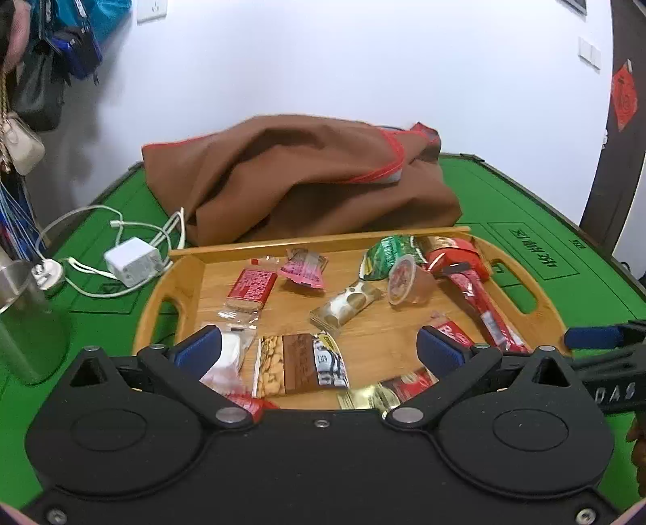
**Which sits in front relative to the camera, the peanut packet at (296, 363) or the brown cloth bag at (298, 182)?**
The peanut packet.

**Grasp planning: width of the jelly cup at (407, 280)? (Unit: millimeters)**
48 millimeters.

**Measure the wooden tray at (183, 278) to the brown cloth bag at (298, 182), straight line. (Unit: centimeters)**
15.0 centimeters.

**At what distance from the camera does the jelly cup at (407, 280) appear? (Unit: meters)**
0.257 meters.

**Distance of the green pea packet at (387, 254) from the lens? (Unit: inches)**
12.0 inches.

